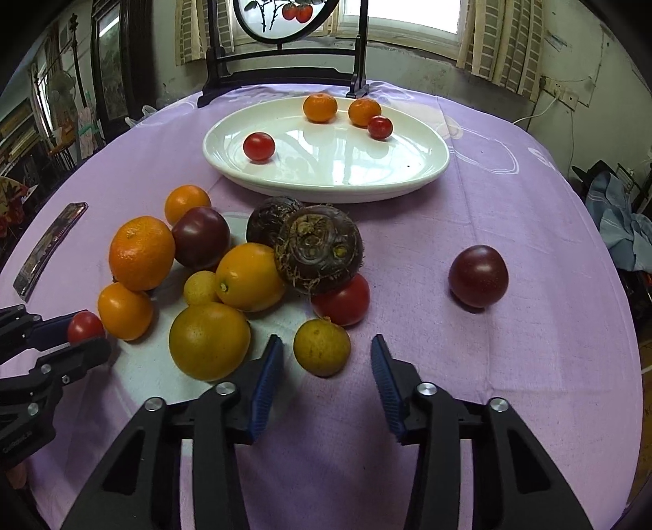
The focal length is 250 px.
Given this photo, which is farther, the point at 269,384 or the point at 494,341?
the point at 494,341

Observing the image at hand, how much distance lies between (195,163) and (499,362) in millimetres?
339

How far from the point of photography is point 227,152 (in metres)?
0.226

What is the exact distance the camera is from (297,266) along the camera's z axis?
0.107m

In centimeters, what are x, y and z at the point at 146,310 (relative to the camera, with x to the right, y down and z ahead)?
(-10.7, 1.9, 11.9)

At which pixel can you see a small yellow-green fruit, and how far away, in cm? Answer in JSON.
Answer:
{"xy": [322, 353], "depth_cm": 10.7}

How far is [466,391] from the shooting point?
0.369 ft

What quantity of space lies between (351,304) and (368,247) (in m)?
0.062

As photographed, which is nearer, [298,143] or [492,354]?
[492,354]

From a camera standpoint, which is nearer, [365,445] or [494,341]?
[365,445]

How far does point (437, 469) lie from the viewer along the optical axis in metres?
0.044

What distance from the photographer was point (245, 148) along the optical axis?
210 millimetres

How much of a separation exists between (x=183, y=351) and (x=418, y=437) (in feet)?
0.328

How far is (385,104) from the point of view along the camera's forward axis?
0.374 m

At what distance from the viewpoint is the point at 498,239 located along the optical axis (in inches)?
7.08

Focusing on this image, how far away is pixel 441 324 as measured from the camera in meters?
0.138

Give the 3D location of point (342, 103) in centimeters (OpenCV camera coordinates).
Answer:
(2.2, -25.0, 29.8)

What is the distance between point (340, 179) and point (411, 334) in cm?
14.5
